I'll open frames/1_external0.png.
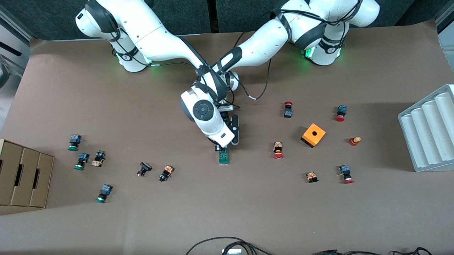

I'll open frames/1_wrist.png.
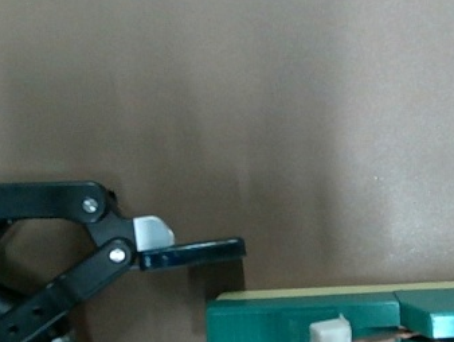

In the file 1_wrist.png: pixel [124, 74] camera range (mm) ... 222
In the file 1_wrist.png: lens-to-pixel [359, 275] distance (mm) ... 200
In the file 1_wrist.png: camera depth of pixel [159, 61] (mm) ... 219
